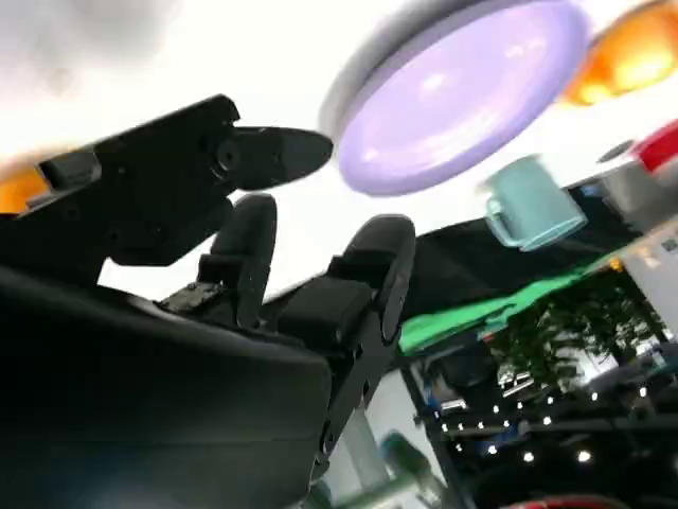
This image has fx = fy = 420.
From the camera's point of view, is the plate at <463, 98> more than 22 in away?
No
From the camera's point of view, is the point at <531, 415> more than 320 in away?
No
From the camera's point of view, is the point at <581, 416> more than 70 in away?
Yes
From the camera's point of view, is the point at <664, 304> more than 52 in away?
Yes
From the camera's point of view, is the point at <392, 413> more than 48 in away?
Yes
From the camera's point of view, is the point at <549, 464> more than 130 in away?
Yes
